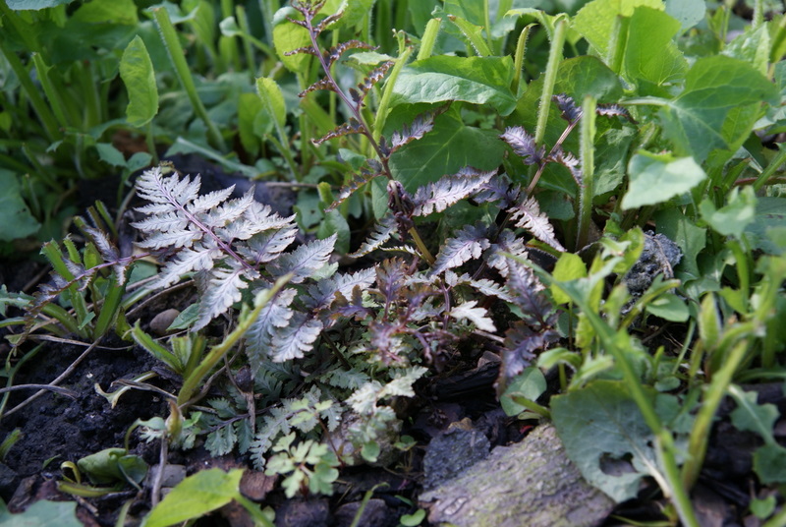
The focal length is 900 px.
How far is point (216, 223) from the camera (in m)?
0.486
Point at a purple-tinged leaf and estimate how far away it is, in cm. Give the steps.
Position in the image: (450, 190)
Edges: (415, 206), (495, 170)
Apparent size = √((495 - 415)² + (206 - 170)²) = 88 px
Actual size ≈ 4.7 cm
Distance = focal length × actual size / apparent size = 900 × 4.7 / 88 = 48.1 cm
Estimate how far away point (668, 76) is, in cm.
49.3
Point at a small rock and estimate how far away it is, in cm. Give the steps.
Position in the image: (453, 453)
Edges: (423, 482), (481, 433)
Apparent size = √((481 - 423)² + (482 - 433)²) = 76 px
Actual size ≈ 3.8 cm
Distance = focal length × actual size / apparent size = 900 × 3.8 / 76 = 45.0 cm
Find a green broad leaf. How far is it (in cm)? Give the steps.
Position in the image: (458, 82)
Edges: (396, 82), (511, 82)
Apparent size = 511 - 396 = 115 px
Actual size ≈ 6.5 cm
Distance = focal length × actual size / apparent size = 900 × 6.5 / 115 = 50.9 cm
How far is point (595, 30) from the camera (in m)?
0.499
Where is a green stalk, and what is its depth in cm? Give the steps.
Position in the image: (586, 168)
Edges: (580, 249), (589, 95)
Apparent size = √((589 - 580)² + (249 - 95)²) = 154 px
Actual size ≈ 7.8 cm
Distance = focal length × actual size / apparent size = 900 × 7.8 / 154 = 45.6 cm
